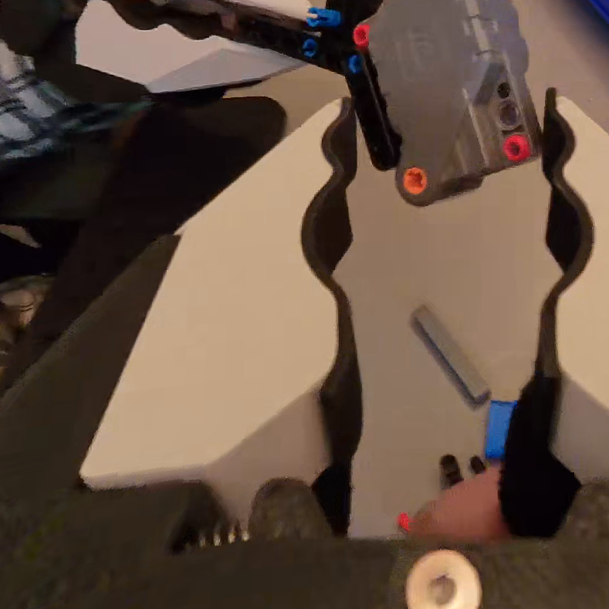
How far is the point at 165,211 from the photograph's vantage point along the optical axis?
0.38 m

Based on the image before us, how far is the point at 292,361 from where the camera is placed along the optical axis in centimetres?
7.8

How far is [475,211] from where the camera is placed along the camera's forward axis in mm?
332

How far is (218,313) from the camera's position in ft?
0.28

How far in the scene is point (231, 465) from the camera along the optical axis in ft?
0.23

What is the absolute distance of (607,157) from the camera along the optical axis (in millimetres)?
97

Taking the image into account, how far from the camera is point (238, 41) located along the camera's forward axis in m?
0.18
